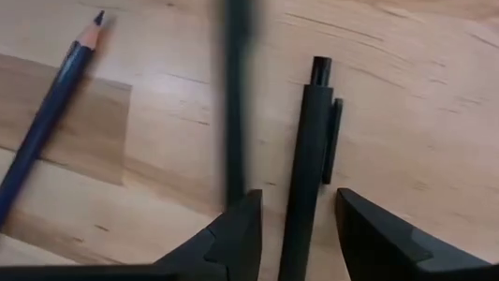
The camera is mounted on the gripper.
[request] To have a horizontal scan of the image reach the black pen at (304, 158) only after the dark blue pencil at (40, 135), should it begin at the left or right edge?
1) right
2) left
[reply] 2)
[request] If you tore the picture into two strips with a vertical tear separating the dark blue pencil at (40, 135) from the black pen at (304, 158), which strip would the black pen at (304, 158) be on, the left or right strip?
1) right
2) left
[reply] 1)
